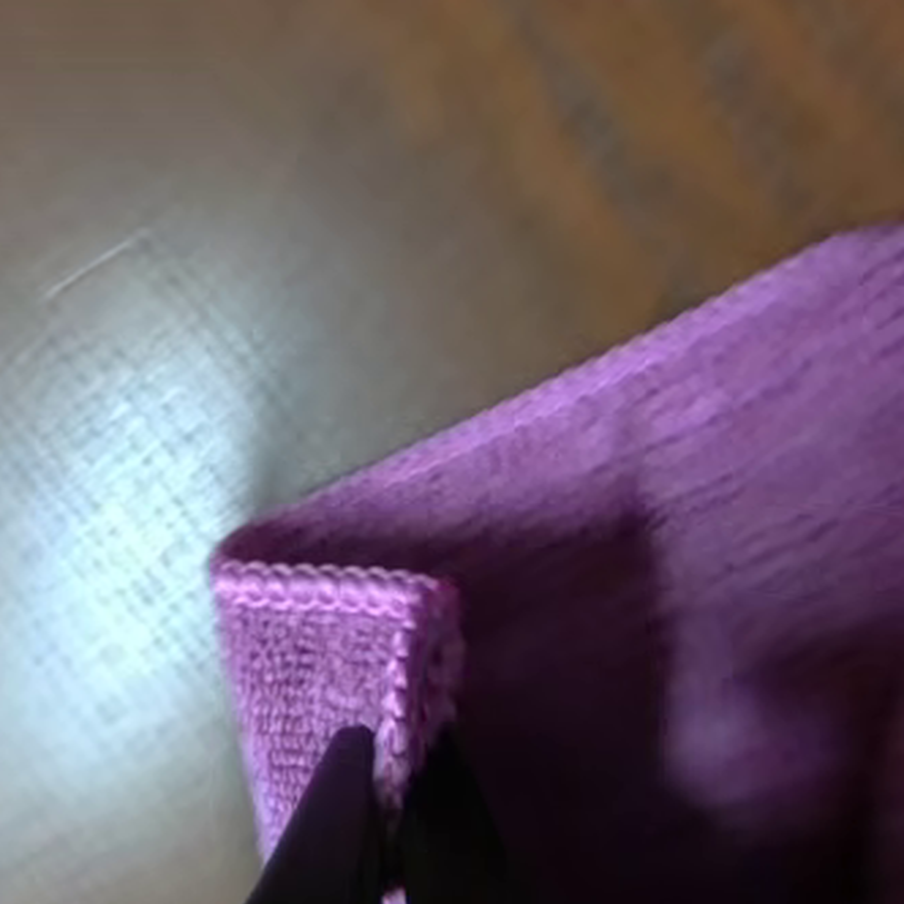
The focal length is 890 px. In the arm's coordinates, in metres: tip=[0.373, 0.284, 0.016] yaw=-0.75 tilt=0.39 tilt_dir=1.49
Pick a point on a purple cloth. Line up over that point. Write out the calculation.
Purple cloth: at (840, 548)
Where the gripper would land: (425, 697)
Offset right in the picture: about 0.050 m
Offset up in the picture: about 0.024 m
Picture right, in the arm's axes = (cos(yaw), sin(yaw)) = (cos(-0.75), sin(-0.75)) = (0.732, -0.682)
Picture up, in the arm's axes = (-sin(yaw), cos(yaw)) = (0.682, 0.732)
Move = offset right * picture right + offset up * picture up = 0.050 * (0.732, -0.682) + 0.024 * (0.682, 0.732) = (0.053, -0.017) m
Goal = tip + move = (0.373, 0.284) + (0.053, -0.017) = (0.426, 0.267) m
Length of the move = sqrt(0.053^2 + (-0.017)^2) = 0.056 m
Lined up before the move (within 0.02 m)? 0.056 >= 0.02, so no
